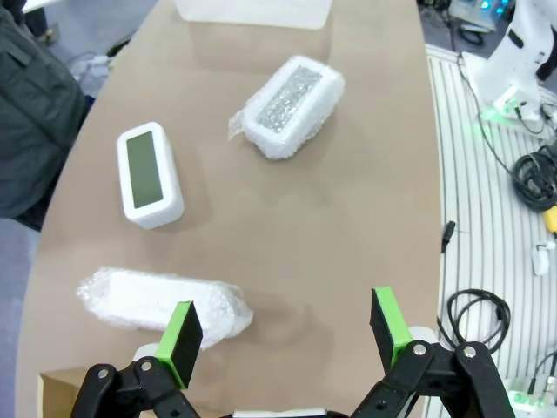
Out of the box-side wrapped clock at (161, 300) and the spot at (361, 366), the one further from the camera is the spot at (361, 366).
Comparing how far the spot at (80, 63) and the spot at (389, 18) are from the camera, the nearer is the spot at (389, 18).
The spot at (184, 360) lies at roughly 11.6 centimeters from the camera.
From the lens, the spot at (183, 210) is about 40.9 centimeters away.
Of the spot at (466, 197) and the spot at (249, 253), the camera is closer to the spot at (249, 253).
